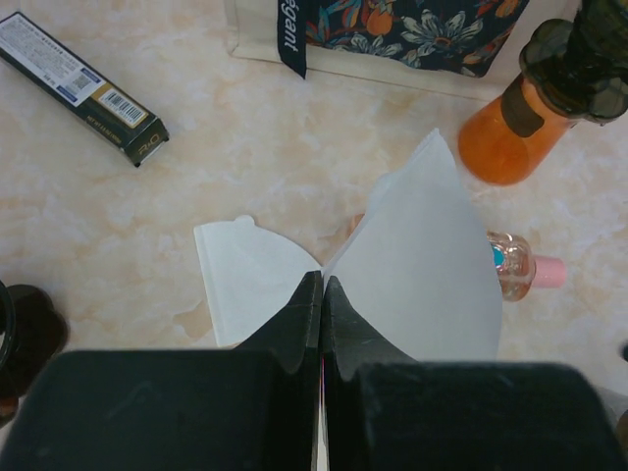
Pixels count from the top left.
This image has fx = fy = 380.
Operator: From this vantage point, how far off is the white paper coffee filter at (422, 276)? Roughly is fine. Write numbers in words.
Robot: fifteen centimetres
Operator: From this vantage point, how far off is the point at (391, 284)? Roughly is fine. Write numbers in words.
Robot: fifteen centimetres
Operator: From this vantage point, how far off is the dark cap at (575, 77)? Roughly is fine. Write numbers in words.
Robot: twenty-nine centimetres
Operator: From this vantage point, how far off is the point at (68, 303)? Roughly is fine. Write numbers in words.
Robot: thirty-three centimetres
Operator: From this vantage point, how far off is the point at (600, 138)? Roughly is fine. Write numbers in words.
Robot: forty-five centimetres
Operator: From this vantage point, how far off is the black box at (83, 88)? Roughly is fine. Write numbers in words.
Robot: thirty-five centimetres
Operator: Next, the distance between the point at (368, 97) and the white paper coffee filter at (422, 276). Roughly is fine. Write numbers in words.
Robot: thirty-three centimetres
